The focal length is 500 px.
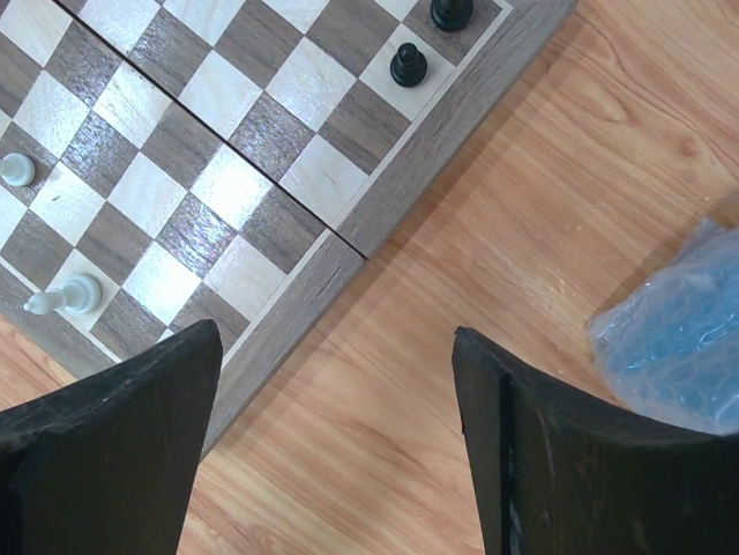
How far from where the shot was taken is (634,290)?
0.231 meters

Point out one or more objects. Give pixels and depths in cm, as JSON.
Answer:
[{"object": "bubble-wrap bag", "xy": [725, 325], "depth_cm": 18.9}]

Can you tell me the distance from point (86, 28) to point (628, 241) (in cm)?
27.4

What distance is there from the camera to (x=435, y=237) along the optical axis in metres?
0.247

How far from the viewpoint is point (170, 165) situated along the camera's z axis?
0.228 meters

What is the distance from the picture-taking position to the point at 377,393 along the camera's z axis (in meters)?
0.259

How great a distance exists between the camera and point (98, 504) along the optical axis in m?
0.079

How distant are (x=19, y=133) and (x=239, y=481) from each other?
212 mm

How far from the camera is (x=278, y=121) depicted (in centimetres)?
22.1

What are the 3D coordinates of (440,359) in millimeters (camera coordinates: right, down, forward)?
(36, 41, 254)

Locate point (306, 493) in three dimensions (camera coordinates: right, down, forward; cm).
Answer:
(-3.5, 11.8, 27.0)

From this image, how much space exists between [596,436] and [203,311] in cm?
20.3

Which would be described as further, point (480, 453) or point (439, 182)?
point (439, 182)

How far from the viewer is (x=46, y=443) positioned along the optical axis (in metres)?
0.066

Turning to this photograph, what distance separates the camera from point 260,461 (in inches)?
10.63

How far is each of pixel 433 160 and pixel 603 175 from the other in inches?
3.33

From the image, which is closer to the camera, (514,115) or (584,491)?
(584,491)

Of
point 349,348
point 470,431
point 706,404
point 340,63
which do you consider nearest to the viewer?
point 470,431
